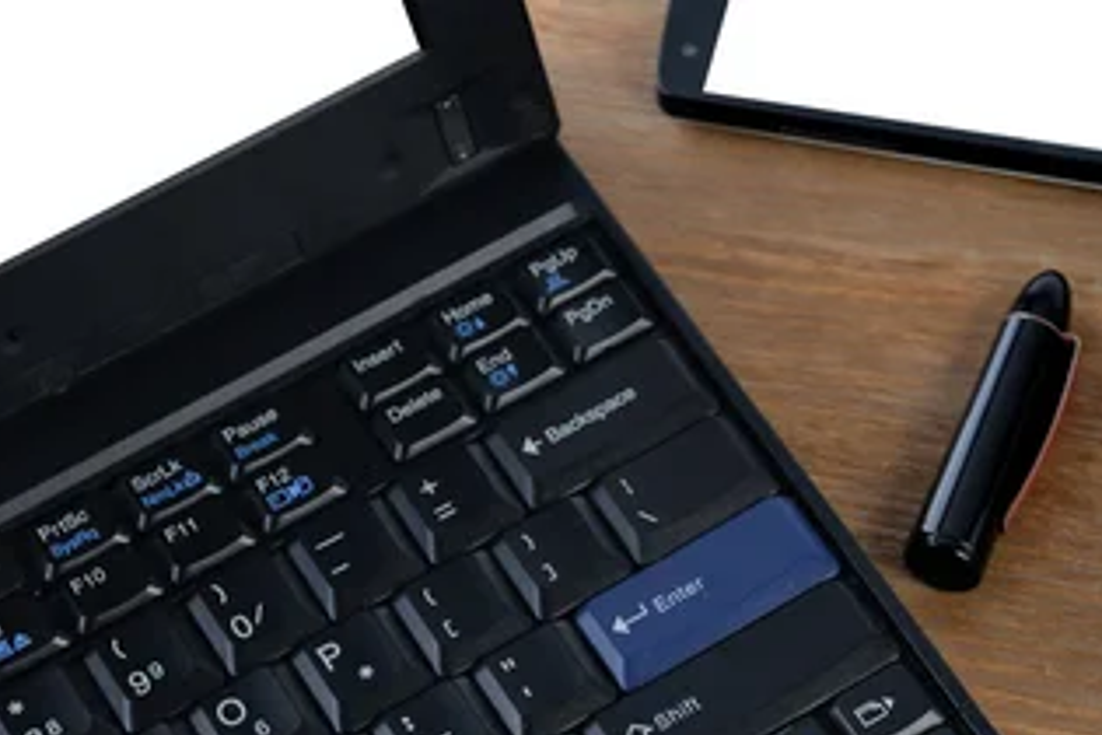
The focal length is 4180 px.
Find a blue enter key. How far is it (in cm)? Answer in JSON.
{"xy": [704, 593], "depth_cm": 65.7}
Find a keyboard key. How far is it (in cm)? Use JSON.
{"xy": [739, 691], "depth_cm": 65.1}
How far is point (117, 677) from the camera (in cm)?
65.1
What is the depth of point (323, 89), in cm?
64.8
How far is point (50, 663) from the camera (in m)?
0.653
